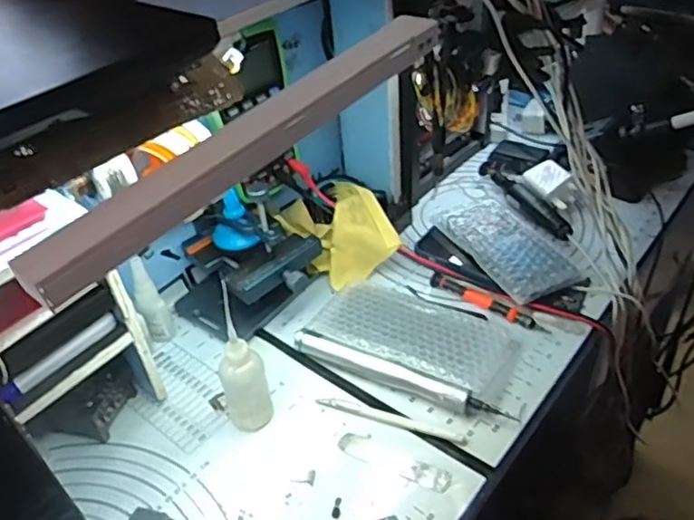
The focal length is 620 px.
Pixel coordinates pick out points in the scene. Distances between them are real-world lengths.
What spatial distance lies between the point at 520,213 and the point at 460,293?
154 millimetres

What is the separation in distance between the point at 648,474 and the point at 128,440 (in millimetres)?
1040

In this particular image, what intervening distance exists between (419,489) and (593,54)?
0.60 m

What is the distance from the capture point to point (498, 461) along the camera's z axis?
1.632ft

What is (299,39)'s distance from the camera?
667 mm

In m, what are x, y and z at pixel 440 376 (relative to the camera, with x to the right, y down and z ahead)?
(0.080, 0.100, 0.533)

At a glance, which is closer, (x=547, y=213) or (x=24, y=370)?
(x=24, y=370)

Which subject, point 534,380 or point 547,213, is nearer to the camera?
point 534,380

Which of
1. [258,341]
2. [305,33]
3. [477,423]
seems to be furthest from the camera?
[305,33]

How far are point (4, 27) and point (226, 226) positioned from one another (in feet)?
0.81

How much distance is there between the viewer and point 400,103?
2.225 ft

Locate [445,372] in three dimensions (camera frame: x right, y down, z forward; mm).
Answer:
(84, 97, 534)

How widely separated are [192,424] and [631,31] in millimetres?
652

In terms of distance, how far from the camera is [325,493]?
1.602 feet

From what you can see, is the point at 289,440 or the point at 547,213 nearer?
the point at 289,440

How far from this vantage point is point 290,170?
2.146 ft

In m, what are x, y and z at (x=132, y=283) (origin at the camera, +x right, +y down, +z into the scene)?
(-0.198, 0.021, 0.575)

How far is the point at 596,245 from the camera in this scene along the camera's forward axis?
0.66 m

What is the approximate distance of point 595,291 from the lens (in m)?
0.63

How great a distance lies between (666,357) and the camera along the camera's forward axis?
1.01 meters

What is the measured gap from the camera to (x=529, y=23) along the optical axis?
592 mm

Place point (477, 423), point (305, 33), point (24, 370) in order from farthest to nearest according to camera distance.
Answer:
point (305, 33)
point (477, 423)
point (24, 370)

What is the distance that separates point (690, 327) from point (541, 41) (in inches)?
23.91
